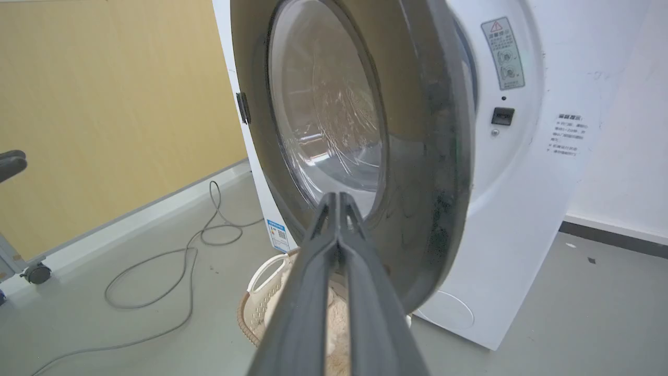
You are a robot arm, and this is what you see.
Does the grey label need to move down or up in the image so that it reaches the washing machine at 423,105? Down
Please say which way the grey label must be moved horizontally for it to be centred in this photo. Left
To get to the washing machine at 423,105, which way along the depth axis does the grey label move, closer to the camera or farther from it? Closer
